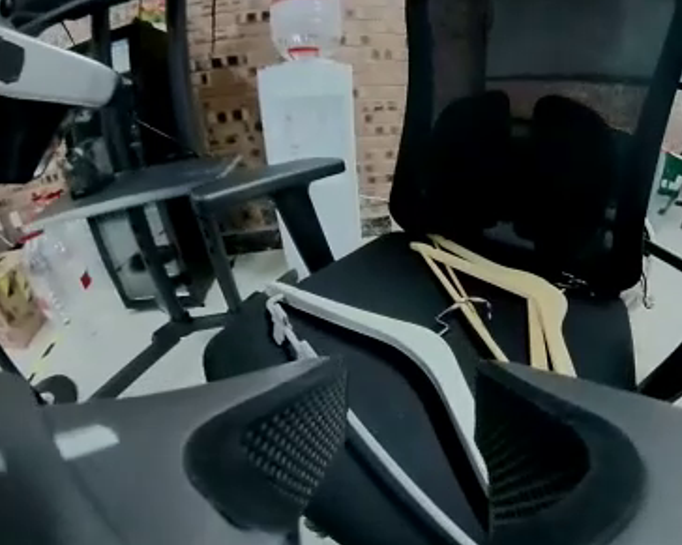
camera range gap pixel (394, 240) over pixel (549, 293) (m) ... 0.21
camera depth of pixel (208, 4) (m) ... 0.84
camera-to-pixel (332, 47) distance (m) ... 0.76
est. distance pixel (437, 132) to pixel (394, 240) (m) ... 0.22
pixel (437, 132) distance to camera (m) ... 0.43
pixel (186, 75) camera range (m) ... 0.53
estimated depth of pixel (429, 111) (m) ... 0.43
